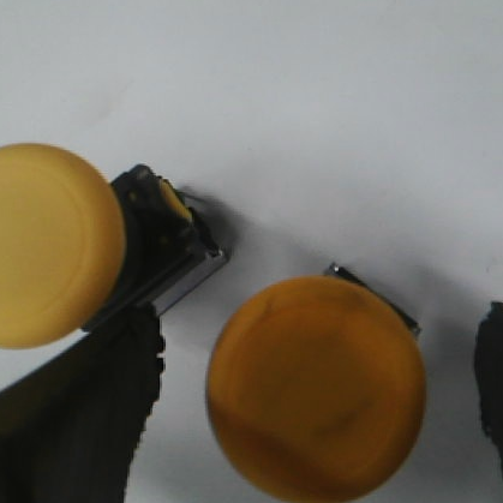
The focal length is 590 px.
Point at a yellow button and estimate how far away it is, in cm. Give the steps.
Location: (29, 225)
Edges: (30, 144), (30, 346)
Size in the image = 346 - 144 = 202 px
Actual size: about 3.7 cm
Distance from the camera = focal length * actual size / size in the image = 590 * 3.7 / 202 = 10.8 cm
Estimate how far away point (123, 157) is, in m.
0.188
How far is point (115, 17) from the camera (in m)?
0.196
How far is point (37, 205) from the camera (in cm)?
10.9
